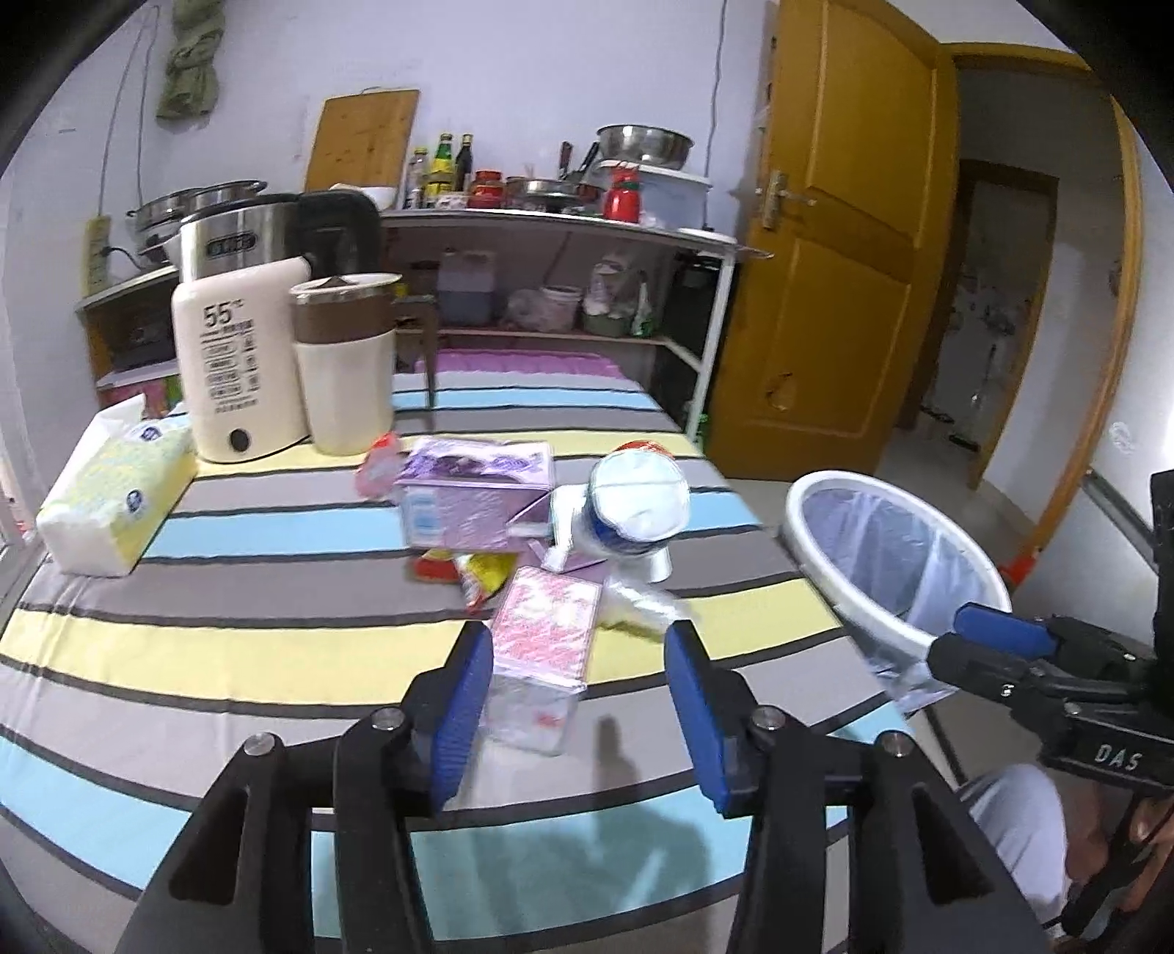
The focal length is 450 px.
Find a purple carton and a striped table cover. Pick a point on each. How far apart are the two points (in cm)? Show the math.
Purple carton: pixel (467, 494), depth ≈ 19.3 cm
Striped table cover: pixel (271, 607), depth ≈ 19.6 cm
Difference in the image plane ≈ 13.0 cm
Depth difference = 19.6 − 19.3 = 0.3 cm
Distance = √(difference in the image plane² + depth difference²) = √(13.0² + 0.3²) = 13.0 cm
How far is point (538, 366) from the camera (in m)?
1.119
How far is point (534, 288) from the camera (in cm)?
128.0
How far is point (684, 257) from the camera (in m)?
1.236
